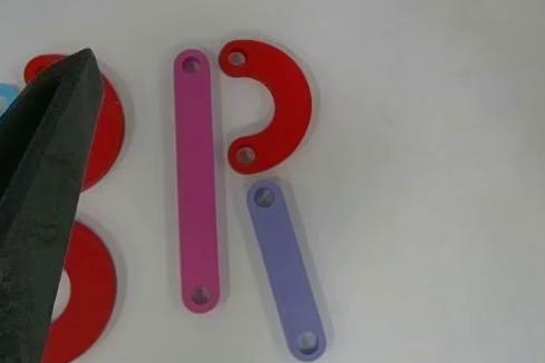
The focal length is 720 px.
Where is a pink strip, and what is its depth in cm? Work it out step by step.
Pixel: (198, 225)
Opposite edges: (192, 49), (201, 312)
Size in the image = sqrt((201 - 192)^2 + (312 - 49)^2) = 263 px
True size: about 13.0 cm
Distance = focal length * true size / size in the image = 720 * 13.0 / 263 = 35.6 cm
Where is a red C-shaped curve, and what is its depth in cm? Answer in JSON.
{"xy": [253, 60], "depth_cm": 37.2}
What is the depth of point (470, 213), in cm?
36.2
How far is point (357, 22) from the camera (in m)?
0.386
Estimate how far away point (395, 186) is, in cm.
36.3
